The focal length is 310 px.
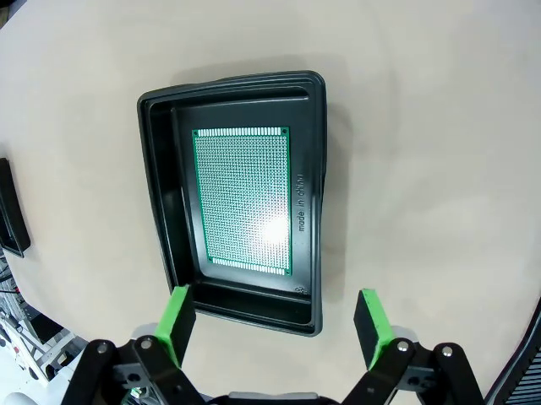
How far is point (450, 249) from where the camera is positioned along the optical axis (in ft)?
0.639

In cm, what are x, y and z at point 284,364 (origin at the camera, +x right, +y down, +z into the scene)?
(1.5, 16.3, 29.2)

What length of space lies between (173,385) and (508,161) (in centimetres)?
22.5

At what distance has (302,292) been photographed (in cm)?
24.7

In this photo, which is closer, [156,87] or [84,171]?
[156,87]

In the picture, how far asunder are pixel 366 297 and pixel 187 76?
20.5 centimetres

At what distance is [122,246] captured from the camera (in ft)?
1.036

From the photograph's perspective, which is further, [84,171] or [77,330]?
[77,330]

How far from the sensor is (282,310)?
0.794ft

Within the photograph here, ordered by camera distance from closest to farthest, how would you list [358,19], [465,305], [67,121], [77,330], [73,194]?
1. [358,19]
2. [465,305]
3. [67,121]
4. [73,194]
5. [77,330]

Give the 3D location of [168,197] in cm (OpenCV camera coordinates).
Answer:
(-8.3, -1.1, 23.9)

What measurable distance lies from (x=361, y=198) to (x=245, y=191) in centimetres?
8.8

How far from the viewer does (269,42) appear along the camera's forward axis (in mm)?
190

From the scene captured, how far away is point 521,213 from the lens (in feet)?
0.542

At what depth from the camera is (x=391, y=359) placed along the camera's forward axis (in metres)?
0.084

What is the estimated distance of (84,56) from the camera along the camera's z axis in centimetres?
24.8

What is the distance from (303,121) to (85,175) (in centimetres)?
25.5

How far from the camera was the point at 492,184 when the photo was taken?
16.9cm

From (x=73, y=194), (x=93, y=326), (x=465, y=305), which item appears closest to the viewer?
(x=465, y=305)

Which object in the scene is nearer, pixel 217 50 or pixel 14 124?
pixel 217 50

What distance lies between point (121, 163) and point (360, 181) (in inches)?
8.81

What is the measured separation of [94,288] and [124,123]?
258mm

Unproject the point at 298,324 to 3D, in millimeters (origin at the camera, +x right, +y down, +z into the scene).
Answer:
(23, 91, 228)
